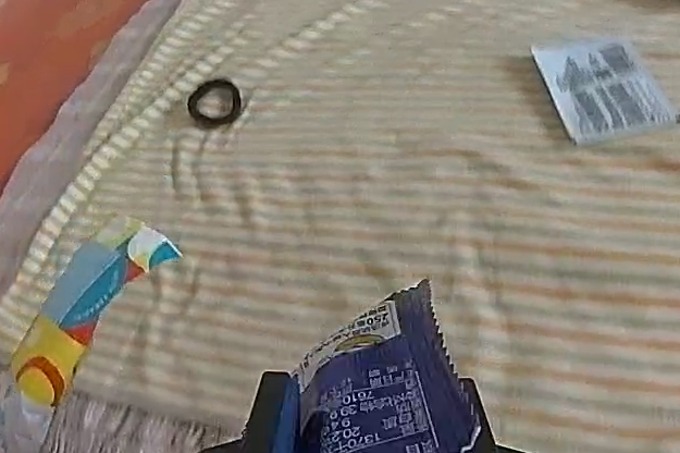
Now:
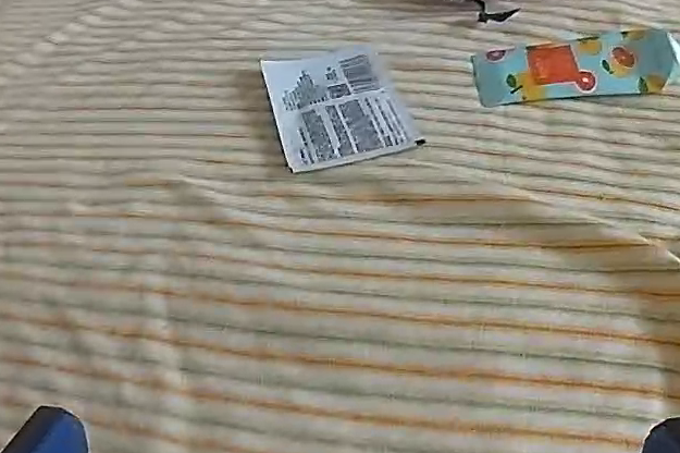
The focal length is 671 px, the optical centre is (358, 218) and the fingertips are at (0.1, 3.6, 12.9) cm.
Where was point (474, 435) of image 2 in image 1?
out of view
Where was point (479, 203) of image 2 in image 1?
out of view
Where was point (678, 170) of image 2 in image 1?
out of view
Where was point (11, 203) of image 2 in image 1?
[305, 169]
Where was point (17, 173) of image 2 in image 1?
[307, 144]
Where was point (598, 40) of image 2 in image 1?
out of view
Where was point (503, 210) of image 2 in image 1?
out of view
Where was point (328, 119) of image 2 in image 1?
[599, 98]
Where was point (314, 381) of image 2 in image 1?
[611, 315]
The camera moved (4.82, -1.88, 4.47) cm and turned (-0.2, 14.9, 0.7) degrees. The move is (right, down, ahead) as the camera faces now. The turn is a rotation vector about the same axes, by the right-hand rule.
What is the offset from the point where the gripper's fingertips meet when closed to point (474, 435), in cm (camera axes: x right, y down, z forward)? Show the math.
Same point in image 1: out of view, so can't triangulate
Depth by eye ≈ 20.6 cm
Right of the camera ≈ 3.7 cm
Down from the camera ≈ 7.0 cm
From the fingertips = (right, down, depth) - fingertips = (3.7, 7.0, 20.6) - (0.1, 3.6, 12.9) = (3.6, 3.4, 7.7) cm
Is that point where the fingertips would close? no
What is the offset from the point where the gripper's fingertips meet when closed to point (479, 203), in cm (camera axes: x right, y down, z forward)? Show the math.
Same point in image 1: out of view, so can't triangulate
Depth by eye ≈ 25.9 cm
Right of the camera = (x - centre x) · depth / focal length = (479 - 358) · 25.9 / 671 = 4.7 cm
Down from the camera = (y - centre y) · depth / focal length = (203 - 218) · 25.9 / 671 = -0.6 cm
From the fingertips = (right, down, depth) - fingertips = (4.7, -0.6, 25.9) - (0.1, 3.6, 12.9) = (4.6, -4.2, 13.0) cm
Is that point where the fingertips would close? no
